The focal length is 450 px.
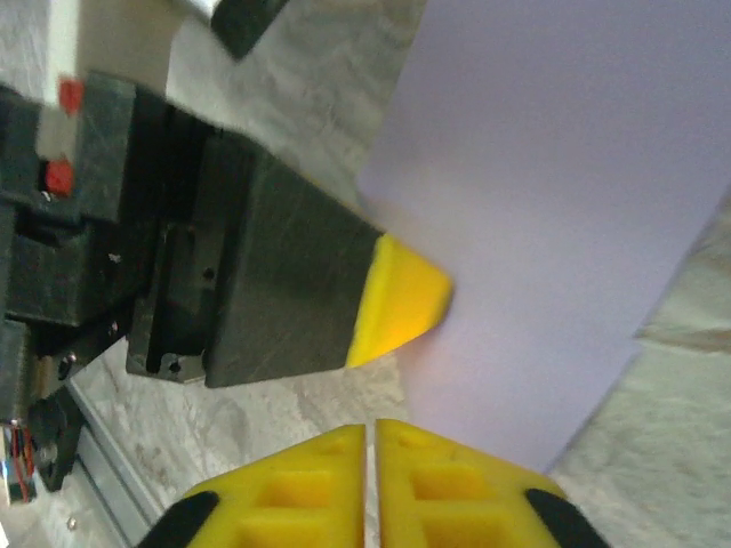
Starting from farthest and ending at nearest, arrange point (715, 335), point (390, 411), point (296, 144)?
point (296, 144), point (390, 411), point (715, 335)

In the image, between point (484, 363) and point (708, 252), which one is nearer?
point (708, 252)

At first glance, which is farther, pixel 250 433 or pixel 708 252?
pixel 250 433

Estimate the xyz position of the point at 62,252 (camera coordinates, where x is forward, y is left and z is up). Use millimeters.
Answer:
(76, 52, 4)

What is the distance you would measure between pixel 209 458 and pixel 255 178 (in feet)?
0.553

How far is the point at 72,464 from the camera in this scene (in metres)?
0.317

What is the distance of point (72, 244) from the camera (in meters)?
0.076

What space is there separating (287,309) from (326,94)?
10.0cm

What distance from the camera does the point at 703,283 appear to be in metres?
0.100

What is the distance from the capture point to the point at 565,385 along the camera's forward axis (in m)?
0.118

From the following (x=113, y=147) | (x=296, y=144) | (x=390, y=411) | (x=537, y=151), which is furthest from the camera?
(x=296, y=144)

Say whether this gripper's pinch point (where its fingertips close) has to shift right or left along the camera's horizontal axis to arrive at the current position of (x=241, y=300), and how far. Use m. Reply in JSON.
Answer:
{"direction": "left", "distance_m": 0.030}

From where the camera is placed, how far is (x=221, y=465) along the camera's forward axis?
0.210 metres

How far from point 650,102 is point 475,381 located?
86mm

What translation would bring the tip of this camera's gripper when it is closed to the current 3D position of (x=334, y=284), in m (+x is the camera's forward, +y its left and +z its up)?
(0.013, 0.009, 0.033)

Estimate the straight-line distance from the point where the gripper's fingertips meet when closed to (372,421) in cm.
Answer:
6.5

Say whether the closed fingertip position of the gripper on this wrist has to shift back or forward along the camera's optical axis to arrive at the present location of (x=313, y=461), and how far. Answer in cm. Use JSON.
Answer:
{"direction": "back", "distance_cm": 2.0}

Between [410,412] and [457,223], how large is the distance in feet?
0.209

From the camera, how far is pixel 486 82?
13.1 cm

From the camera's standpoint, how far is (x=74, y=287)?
0.077 metres

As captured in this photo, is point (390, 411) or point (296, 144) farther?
point (296, 144)

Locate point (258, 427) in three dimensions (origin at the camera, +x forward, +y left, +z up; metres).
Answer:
(0.193, 0.047, -0.066)

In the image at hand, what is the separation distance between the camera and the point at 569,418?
0.385ft

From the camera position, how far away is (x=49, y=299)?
7.7 centimetres

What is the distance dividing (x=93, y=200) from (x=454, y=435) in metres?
0.115

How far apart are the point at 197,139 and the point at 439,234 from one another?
0.075 m

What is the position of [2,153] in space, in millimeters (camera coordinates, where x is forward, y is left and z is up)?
(74, 61, 20)
